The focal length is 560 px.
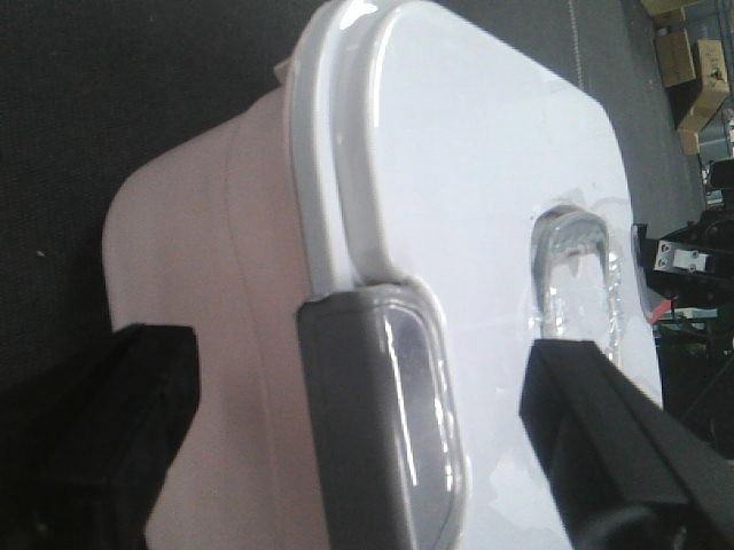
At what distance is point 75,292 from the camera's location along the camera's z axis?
0.671 ft

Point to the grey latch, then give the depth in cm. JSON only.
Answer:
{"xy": [379, 424], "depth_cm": 10.7}

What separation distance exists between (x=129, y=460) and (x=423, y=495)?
0.191ft

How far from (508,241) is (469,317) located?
1.38 inches

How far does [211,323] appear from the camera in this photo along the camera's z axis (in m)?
0.150

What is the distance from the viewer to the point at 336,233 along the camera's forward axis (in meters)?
0.117

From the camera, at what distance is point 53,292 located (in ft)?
0.651

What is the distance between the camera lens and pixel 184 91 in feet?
0.854

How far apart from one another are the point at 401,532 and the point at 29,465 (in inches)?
2.63

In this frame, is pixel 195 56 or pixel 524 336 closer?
pixel 524 336

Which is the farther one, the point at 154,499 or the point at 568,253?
the point at 568,253

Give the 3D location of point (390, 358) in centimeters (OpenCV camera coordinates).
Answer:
(0.7, 2.1, 11.0)

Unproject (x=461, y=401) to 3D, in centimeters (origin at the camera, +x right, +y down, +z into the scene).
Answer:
(2.5, 3.5, 13.3)

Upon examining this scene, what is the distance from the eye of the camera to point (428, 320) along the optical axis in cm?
12.2

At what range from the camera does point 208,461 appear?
15.6 centimetres

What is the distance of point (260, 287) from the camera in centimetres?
13.6

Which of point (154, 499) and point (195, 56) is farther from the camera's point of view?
point (195, 56)

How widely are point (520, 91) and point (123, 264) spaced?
0.142 metres
